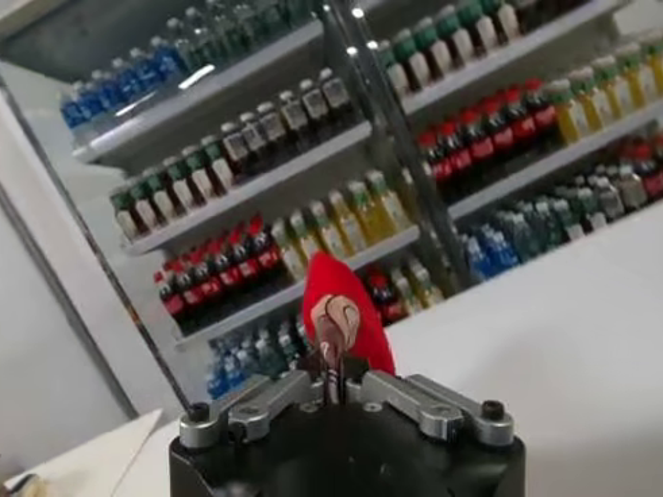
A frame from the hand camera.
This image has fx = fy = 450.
- What's the camera's distance to the spot at (x=207, y=92) (meters)? Roughly is fine. Just the number.
= 1.4
- How far from the camera would you say the spot at (x=290, y=83) is (meters)? Roughly is fine. Just the number.
= 1.6
- How far into the scene is the spot at (x=659, y=218), counting from the camera (meters)? Roughly is fine. Just the number.
= 0.6
- Which is more close to camera, the spot at (x=187, y=250) or the spot at (x=624, y=261)?
= spot at (x=624, y=261)
- depth from camera for the spot at (x=361, y=51)
(Unit: meters) Roughly is fine. Just the number.
= 1.2
- Depth reading at the spot at (x=261, y=119) (meters)? Roughly is fine. Just the number.
= 1.4
